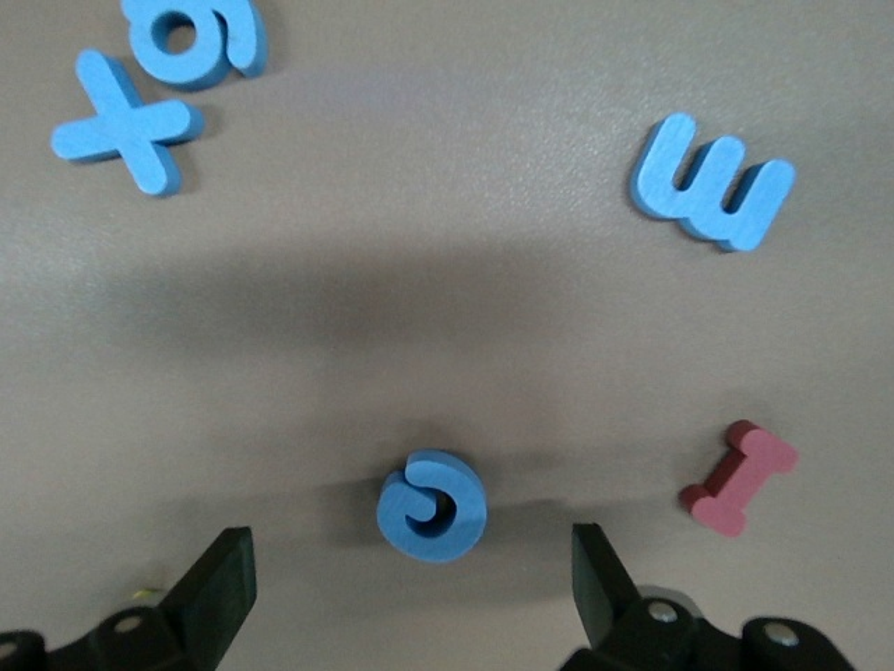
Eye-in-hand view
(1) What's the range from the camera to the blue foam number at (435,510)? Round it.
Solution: ~16 cm
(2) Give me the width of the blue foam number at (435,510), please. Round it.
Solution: ~3 cm
